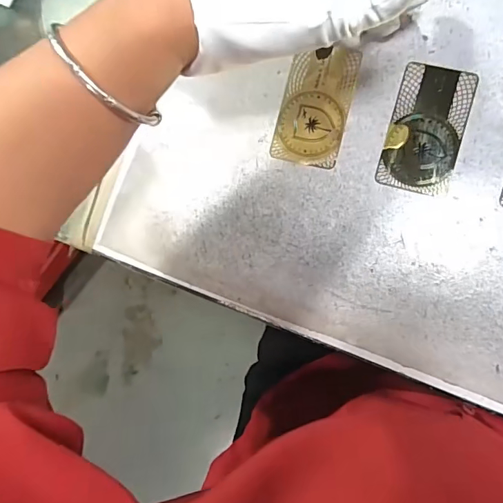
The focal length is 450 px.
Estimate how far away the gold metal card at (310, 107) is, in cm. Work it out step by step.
Endpoints: (334, 46), (304, 166)
Physical size: about 8.7 cm
Size in pixels = sqrt((334 - 304)^2 + (166 - 46)^2) = 124 px
Depth = focal length * physical size / size in pixels = 450 * 8.7 / 124 = 31.6 cm
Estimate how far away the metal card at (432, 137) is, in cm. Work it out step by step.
Endpoints: (444, 67), (409, 191)
Physical size: about 8.7 cm
Size in pixels = sqrt((444 - 409)^2 + (191 - 67)^2) = 129 px
Depth = focal length * physical size / size in pixels = 450 * 8.7 / 129 = 30.3 cm
